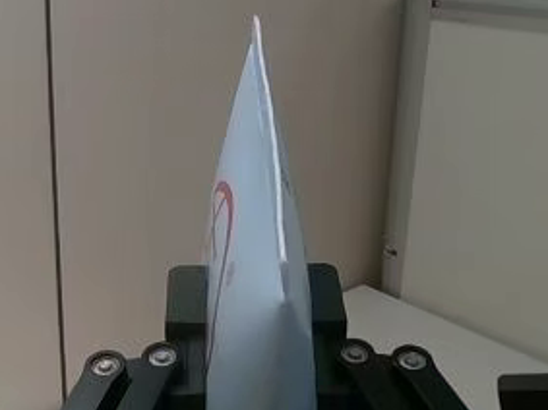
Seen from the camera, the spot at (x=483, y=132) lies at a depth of 84 cm.
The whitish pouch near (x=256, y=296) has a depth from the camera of 14 cm.
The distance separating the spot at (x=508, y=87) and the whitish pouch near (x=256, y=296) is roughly 72 cm.
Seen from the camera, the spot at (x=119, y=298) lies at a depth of 70 cm.
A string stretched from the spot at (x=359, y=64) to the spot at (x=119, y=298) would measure 36 cm.
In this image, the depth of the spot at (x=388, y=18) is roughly 84 cm.
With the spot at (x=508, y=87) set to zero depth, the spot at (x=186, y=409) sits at -65 cm.
